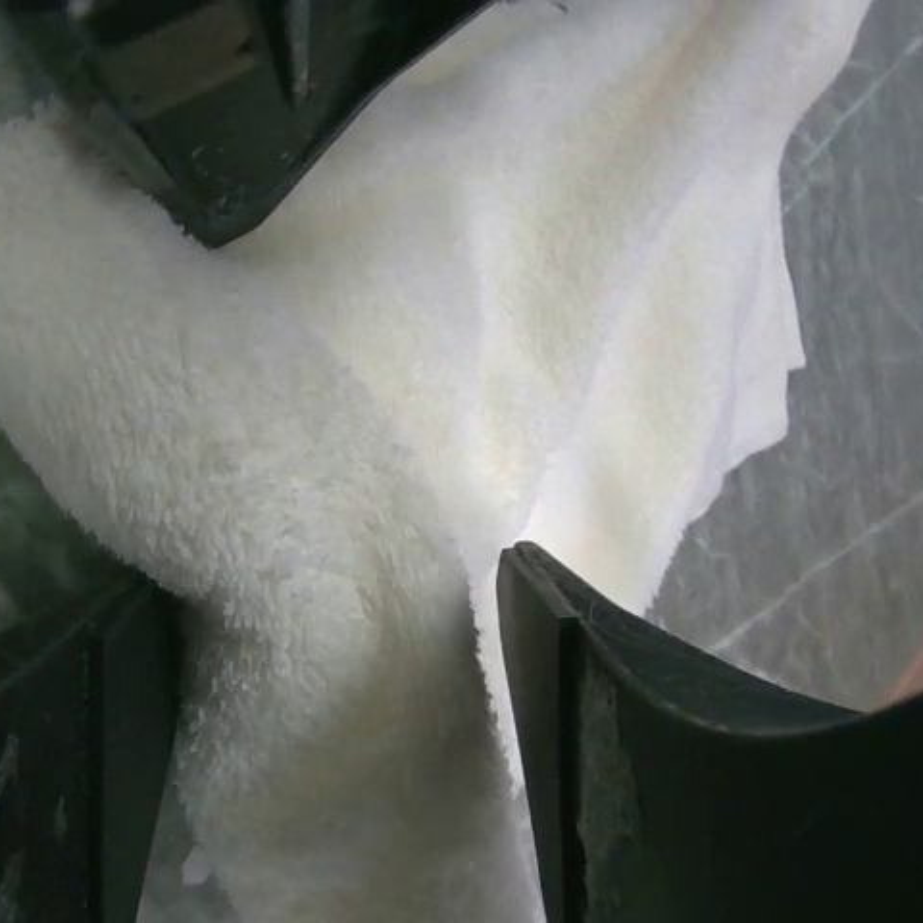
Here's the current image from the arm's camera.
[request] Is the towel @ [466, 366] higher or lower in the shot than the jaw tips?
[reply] The towel @ [466, 366] is higher in the shot.
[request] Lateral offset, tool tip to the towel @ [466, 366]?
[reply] About 0.9 in to the right, I think.
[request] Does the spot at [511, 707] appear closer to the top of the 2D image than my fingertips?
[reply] No.
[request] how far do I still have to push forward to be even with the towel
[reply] That'd be 1.5 in.
